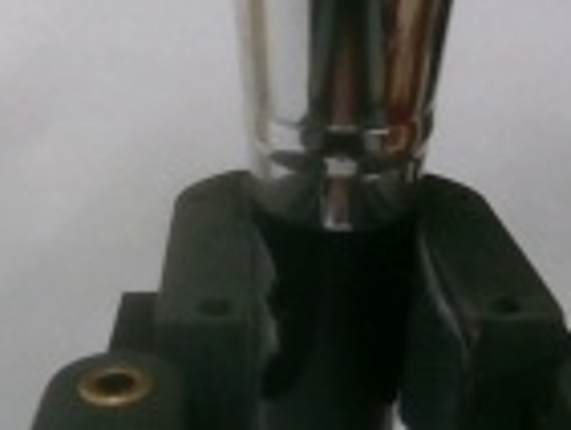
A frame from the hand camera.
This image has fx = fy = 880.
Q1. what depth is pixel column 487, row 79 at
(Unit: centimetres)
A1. About 38.4 centimetres

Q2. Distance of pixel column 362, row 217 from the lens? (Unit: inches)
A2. About 2.9 inches

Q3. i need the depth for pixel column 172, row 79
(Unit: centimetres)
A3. About 33.3 centimetres

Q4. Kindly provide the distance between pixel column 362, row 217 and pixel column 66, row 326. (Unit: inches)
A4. About 6.6 inches

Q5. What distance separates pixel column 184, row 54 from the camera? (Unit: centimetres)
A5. About 34.9 centimetres

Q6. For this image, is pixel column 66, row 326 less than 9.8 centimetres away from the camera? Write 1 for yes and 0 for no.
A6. 0

